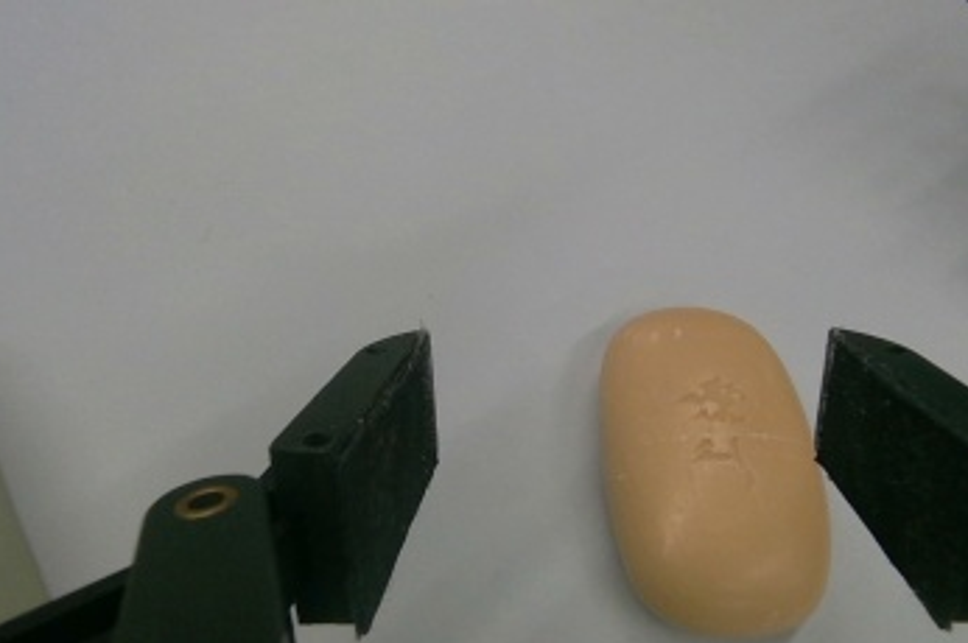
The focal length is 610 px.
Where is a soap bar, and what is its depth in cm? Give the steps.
Location: (712, 473)
Edges: (692, 308), (733, 636)
Span in pixels = √((733 − 692)² + (636 − 308)²) = 331 px
Real span ≈ 8.6 cm
Depth = focal length × real span ÷ span in pixels = 610 × 8.6 ÷ 331 = 15.8 cm
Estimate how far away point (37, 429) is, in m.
0.16
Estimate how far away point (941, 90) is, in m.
0.29
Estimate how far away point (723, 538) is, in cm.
14.0
